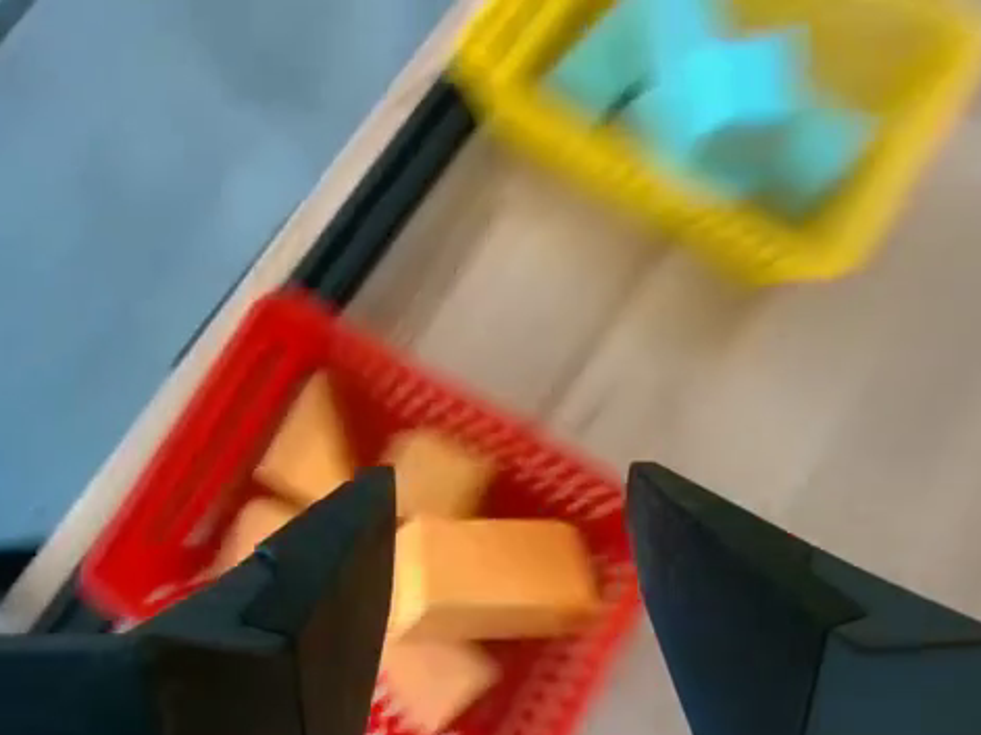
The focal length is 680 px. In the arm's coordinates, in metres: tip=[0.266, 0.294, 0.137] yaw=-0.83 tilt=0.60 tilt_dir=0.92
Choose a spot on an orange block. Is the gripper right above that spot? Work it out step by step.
Orange block: pixel (492, 575)
Spot straight below the gripper: (532, 521)
Gap right in the image ≈ -0.013 m
Gap up in the image ≈ -0.017 m
Image right, in the arm's axes = (cos(yaw), sin(yaw)) = (cos(-0.83), sin(-0.83)) = (0.675, -0.738)
Image up, in the arm's axes = (-sin(yaw), cos(yaw)) = (0.738, 0.675)
Move = gap right × image right + gap up × image up = -0.013 × (0.675, -0.738) + (-0.017) × (0.738, 0.675) = (-0.021, -0.002) m
New position = tip + move = (0.266, 0.294) + (-0.021, -0.002) = (0.245, 0.292) m
Distance to move = √((-0.021)² + (-0.002)²) = 0.021 m
Lined up (within 0.02 m)? 0.021 ≥ 0.02, so no
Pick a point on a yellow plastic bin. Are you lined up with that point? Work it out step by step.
Yellow plastic bin: pixel (904, 53)
Spot straight below the gripper: (532, 521)
Gap right in the image ≈ 0.142 m
Gap up in the image ≈ 0.168 m
Image right, in the arm's axes = (cos(yaw), sin(yaw)) = (cos(-0.83), sin(-0.83)) = (0.675, -0.738)
Image up, in the arm's axes = (-sin(yaw), cos(yaw)) = (0.738, 0.675)
Move = gap right × image right + gap up × image up = 0.142 × (0.675, -0.738) + 0.168 × (0.738, 0.675) = (0.220, 0.009) m
New position = tip + move = (0.266, 0.294) + (0.220, 0.009) = (0.486, 0.303) m
Distance to move = √(0.220² + 0.009²) = 0.220 m
Lined up (within 0.02 m)? 0.220 ≥ 0.02, so no
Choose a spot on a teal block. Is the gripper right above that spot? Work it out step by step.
Teal block: pixel (600, 71)
Spot straight below the gripper: (532, 521)
Gap right in the image ≈ 0.032 m
Gap up in the image ≈ 0.179 m
Image right, in the arm's axes = (cos(yaw), sin(yaw)) = (cos(-0.83), sin(-0.83)) = (0.675, -0.738)
Image up, in the arm's axes = (-sin(yaw), cos(yaw)) = (0.738, 0.675)
Move = gap right × image right + gap up × image up = 0.032 × (0.675, -0.738) + 0.179 × (0.738, 0.675) = (0.154, 0.097) m
New position = tip + move = (0.266, 0.294) + (0.154, 0.097) = (0.420, 0.391) m
Distance to move = √(0.154² + 0.097²) = 0.182 m
Lined up (within 0.02 m)? 0.182 ≥ 0.02, so no
